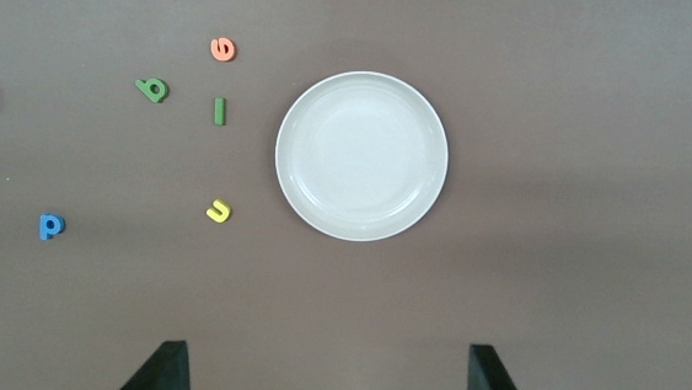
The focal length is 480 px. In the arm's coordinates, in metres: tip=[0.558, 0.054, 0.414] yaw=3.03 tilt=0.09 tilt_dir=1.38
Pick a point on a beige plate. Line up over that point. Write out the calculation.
Beige plate: at (361, 156)
Spot straight below the gripper: (354, 159)
Error right in the picture ≈ 0.009 m
Error up in the picture ≈ 0.003 m
Picture right, in the arm's axes = (cos(yaw), sin(yaw)) = (cos(3.03), sin(3.03)) = (-0.994, 0.111)
Picture up, in the arm's axes = (-sin(yaw), cos(yaw)) = (-0.111, -0.994)
Move = error right × picture right + error up × picture up = 0.009 × (-0.994, 0.111) + 0.003 × (-0.111, -0.994) = (-0.009, -0.002) m
New position = tip + move = (0.558, 0.054) + (-0.009, -0.002) = (0.549, 0.052) m
Length of the move = √((-0.009)² + (-0.002)²) = 0.009 m
Lined up already (within 0.02 m)? 0.009 < 0.02, so yes
